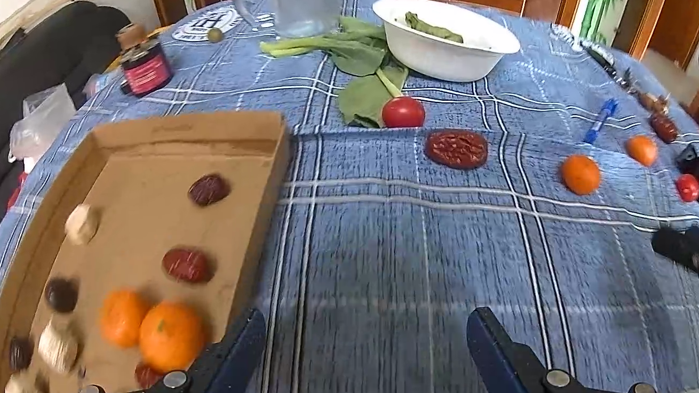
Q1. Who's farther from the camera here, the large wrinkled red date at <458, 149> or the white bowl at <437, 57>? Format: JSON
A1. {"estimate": "white bowl"}

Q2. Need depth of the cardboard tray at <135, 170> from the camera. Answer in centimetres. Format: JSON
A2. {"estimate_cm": 22.9}

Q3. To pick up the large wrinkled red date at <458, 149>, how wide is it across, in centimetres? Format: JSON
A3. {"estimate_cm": 2.7}

